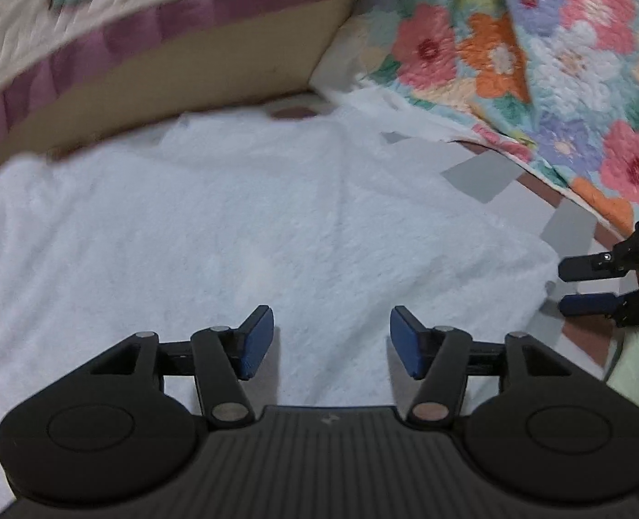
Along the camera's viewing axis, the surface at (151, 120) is 14 in out.
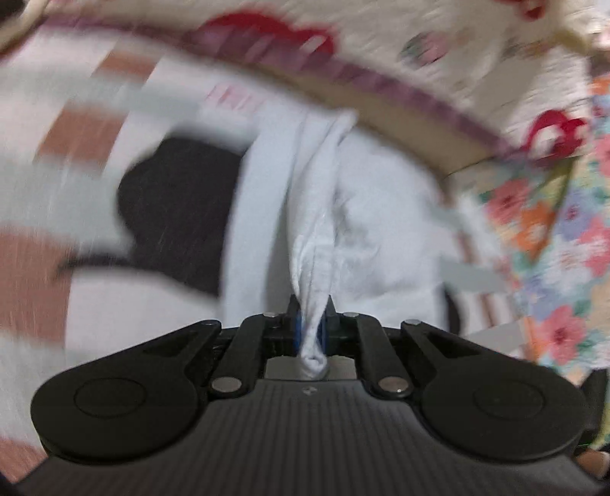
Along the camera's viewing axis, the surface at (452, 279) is 16 in out.
